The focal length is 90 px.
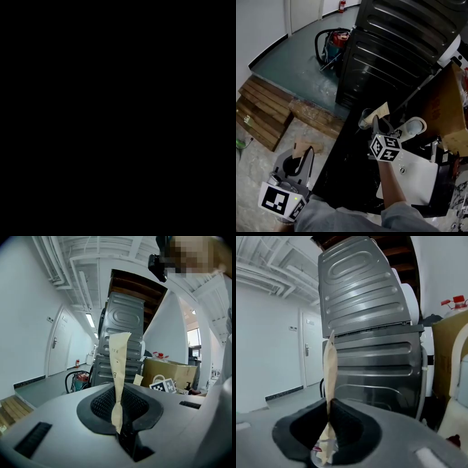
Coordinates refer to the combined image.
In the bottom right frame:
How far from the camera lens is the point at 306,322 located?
208.4 centimetres

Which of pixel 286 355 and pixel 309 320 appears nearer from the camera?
pixel 286 355

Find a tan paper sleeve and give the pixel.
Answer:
[330, 365]

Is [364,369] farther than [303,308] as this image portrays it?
No

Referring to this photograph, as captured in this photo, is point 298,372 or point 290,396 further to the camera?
point 298,372

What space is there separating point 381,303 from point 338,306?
238 mm

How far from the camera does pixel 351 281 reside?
439 mm

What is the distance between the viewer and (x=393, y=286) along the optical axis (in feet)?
1.198

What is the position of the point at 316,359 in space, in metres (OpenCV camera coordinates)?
(-0.997, 0.199, 2.340)

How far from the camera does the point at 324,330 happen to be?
511 mm

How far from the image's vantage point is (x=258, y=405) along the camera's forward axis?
2.701 feet

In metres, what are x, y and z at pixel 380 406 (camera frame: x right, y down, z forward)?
(0.152, 0.260, 0.393)

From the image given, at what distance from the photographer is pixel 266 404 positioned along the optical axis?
961mm

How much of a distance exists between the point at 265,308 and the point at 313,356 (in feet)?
5.436

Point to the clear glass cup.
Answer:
(321, 459)

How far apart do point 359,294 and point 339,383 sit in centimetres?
50.1

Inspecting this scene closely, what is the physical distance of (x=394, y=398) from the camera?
0.374m

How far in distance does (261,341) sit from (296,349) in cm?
80.7

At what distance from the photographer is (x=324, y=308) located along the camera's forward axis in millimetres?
507
